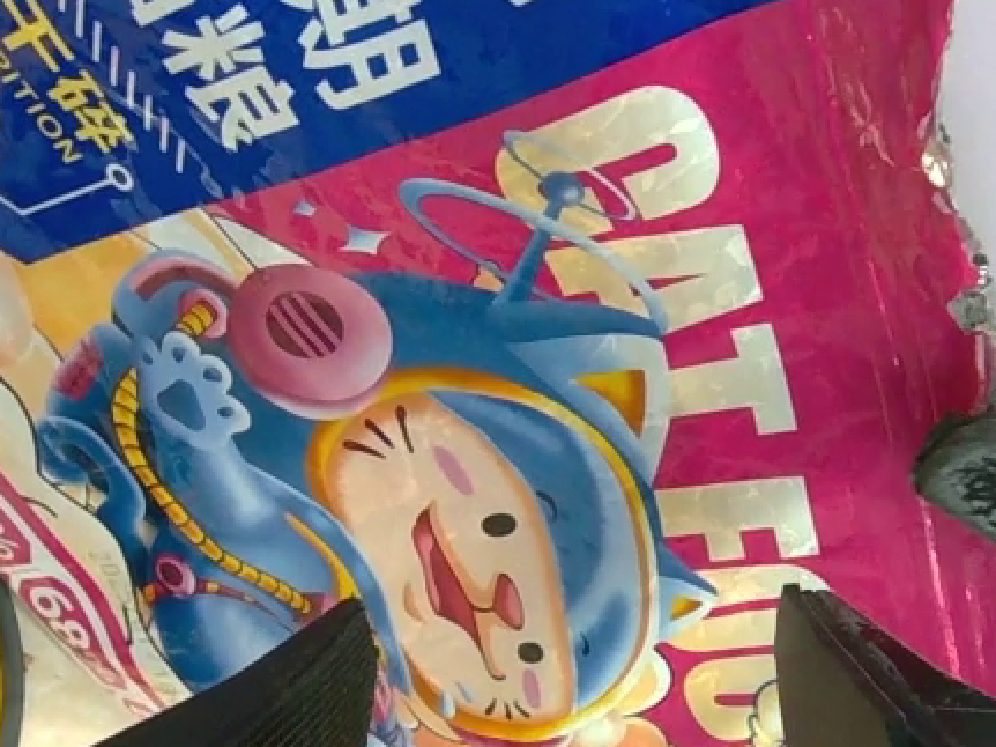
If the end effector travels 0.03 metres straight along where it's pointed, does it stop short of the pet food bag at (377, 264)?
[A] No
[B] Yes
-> B
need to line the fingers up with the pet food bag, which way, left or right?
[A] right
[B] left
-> B
